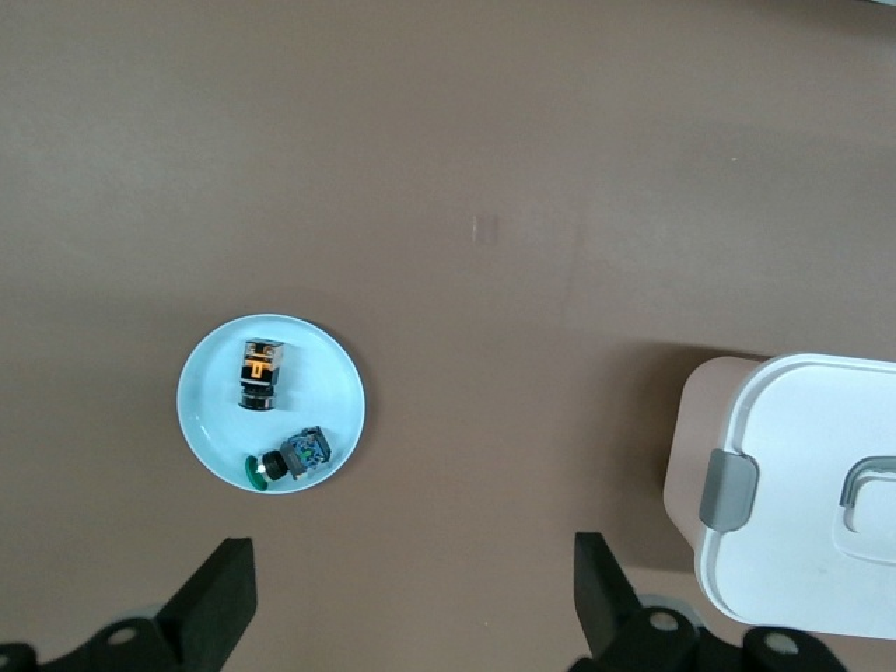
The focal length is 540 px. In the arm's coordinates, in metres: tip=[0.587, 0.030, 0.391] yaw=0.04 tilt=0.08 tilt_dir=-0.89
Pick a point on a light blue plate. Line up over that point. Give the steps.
Light blue plate: pixel (318, 385)
Spot straight below the gripper: (424, 345)
Offset right in the picture ≈ -0.110 m
Offset up in the picture ≈ -0.038 m
Picture right, in the arm's axes = (cos(yaw), sin(yaw)) = (cos(0.04), sin(0.04)) = (0.999, 0.040)
Picture up, in the arm's axes = (-sin(yaw), cos(yaw)) = (-0.040, 0.999)
Move = offset right × picture right + offset up × picture up = -0.110 × (0.999, 0.040) + (-0.038) × (-0.040, 0.999) = (-0.108, -0.042) m
Goal = tip + move = (0.587, 0.030) + (-0.108, -0.042) = (0.479, -0.012) m
Distance to move = √((-0.108)² + (-0.042)²) = 0.116 m
Already lined up (within 0.02 m)? 0.116 ≥ 0.02, so no
